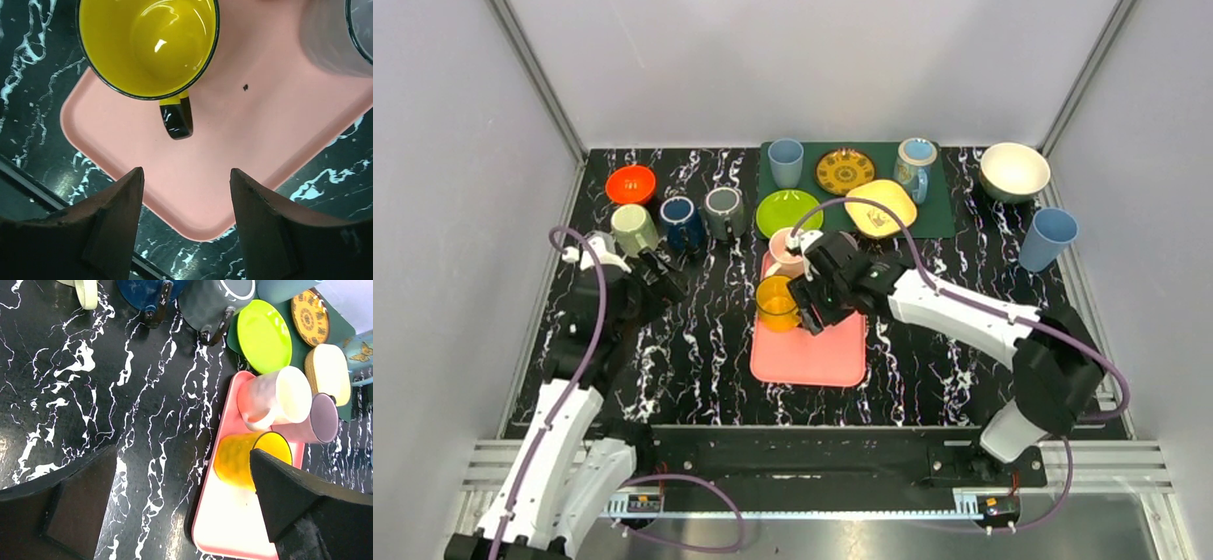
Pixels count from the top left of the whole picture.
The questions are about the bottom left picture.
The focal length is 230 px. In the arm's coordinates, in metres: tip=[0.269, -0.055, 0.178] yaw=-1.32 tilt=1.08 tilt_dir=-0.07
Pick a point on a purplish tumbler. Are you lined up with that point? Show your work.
Purplish tumbler: at (323, 420)
Where the gripper would land if lowered vertically: (118, 450)
Error right in the picture ≈ 0.326 m
Error up in the picture ≈ 0.055 m
Picture right, in the arm's axes = (cos(yaw), sin(yaw)) = (cos(-1.32), sin(-1.32)) = (0.248, -0.969)
Picture up, in the arm's axes = (-sin(yaw), cos(yaw)) = (0.969, 0.248)
Move = error right × picture right + error up × picture up = 0.326 × (0.248, -0.969) + 0.055 × (0.969, 0.248) = (0.134, -0.302) m
Goal = tip + move = (0.269, -0.055) + (0.134, -0.302) = (0.403, -0.357) m
Length of the move = √(0.134² + (-0.302)²) = 0.330 m
Lined up (within 0.02 m)? 0.330 ≥ 0.02, so no
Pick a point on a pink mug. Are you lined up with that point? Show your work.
Pink mug: at (274, 399)
Where the gripper would land if lowered vertically: (118, 450)
Error right in the picture ≈ 0.197 m
Error up in the picture ≈ 0.075 m
Picture right, in the arm's axes = (cos(yaw), sin(yaw)) = (cos(-1.32), sin(-1.32)) = (0.248, -0.969)
Picture up, in the arm's axes = (-sin(yaw), cos(yaw)) = (0.969, 0.248)
Move = error right × picture right + error up × picture up = 0.197 × (0.248, -0.969) + 0.075 × (0.969, 0.248) = (0.122, -0.172) m
Goal = tip + move = (0.269, -0.055) + (0.122, -0.172) = (0.391, -0.227) m
Length of the move = √(0.122² + (-0.172)²) = 0.211 m
Lined up (within 0.02 m)? 0.211 ≥ 0.02, so no
